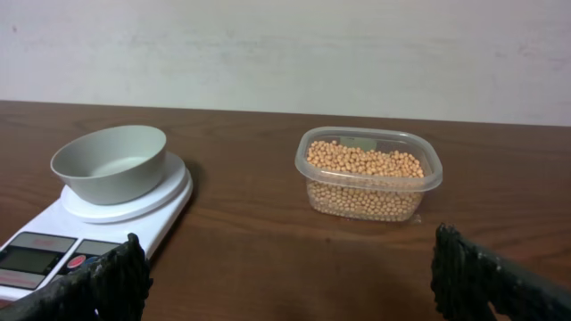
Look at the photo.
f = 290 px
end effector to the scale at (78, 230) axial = 17.3 centimeters
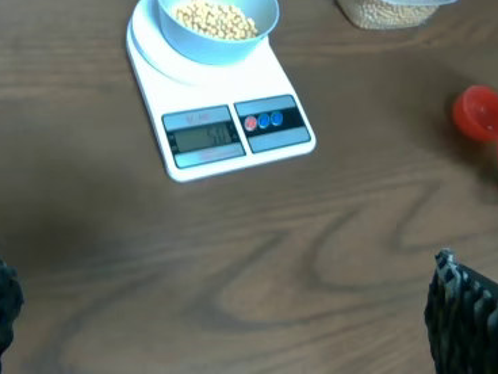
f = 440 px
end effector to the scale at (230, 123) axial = 30.3 centimeters
